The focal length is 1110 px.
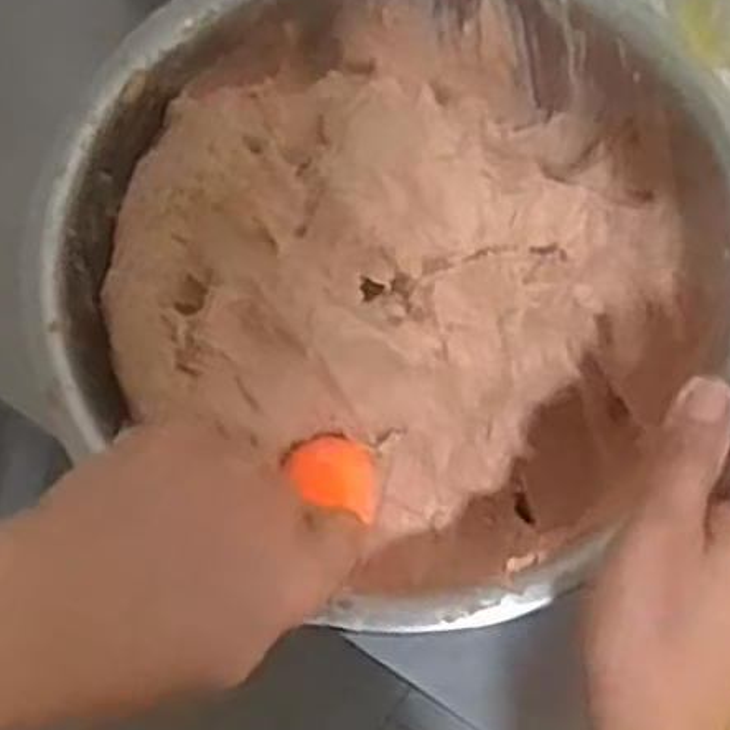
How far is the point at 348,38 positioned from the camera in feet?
1.67

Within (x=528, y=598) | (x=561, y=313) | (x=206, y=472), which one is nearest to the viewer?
(x=206, y=472)

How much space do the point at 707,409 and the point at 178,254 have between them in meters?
0.20

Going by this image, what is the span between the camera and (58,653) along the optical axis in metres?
0.30

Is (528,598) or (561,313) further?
(561,313)

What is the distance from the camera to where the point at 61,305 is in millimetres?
444

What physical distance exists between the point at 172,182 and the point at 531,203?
0.459 feet

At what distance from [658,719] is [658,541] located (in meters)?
0.05

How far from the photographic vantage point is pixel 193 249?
423 millimetres

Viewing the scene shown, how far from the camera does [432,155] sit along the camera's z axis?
1.366ft

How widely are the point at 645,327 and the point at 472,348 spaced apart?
103 mm

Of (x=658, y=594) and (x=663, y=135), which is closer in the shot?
(x=658, y=594)

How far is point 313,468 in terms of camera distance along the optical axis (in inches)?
16.70

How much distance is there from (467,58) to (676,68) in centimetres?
10.8

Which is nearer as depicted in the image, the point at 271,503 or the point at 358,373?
the point at 271,503

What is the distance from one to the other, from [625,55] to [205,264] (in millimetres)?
201

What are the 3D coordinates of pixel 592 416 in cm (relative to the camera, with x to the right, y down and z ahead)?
(10.0, 2.2, 48.3)

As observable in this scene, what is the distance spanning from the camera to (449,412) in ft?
1.43

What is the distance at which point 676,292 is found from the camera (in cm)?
48.0

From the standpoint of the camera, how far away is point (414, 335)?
0.41 metres

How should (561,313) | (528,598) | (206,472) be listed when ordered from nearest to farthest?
(206,472) → (528,598) → (561,313)

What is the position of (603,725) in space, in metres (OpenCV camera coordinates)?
(0.074, 0.112, 0.342)

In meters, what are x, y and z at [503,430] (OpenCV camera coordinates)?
(0.059, 0.028, 0.470)
